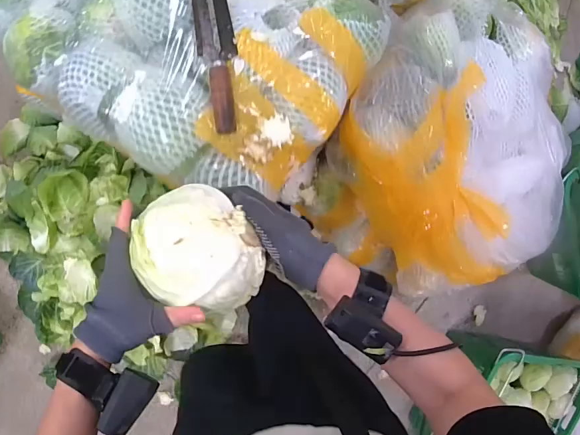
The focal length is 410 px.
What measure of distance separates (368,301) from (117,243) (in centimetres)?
24.6

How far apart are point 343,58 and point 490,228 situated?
17.16 inches

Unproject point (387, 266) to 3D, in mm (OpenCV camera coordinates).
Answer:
(219, 108, 882)

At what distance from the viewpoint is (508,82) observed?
735 millimetres

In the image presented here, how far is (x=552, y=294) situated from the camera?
1.457 m

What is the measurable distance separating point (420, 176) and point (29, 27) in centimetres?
71.2

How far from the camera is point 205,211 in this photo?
1.211 feet

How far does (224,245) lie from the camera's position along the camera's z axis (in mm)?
360

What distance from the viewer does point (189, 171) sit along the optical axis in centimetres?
59.2

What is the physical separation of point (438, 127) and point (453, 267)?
29.3 cm

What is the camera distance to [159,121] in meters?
0.539

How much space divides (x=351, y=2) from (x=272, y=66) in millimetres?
193

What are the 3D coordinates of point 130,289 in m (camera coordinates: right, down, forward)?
(-0.146, 0.069, 0.357)

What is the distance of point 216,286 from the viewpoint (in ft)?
1.169

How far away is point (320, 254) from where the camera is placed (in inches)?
15.71

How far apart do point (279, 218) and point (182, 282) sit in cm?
10.9

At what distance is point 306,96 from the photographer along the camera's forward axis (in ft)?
1.943

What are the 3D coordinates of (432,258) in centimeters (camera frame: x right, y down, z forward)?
(29.2, 8.4, 79.2)
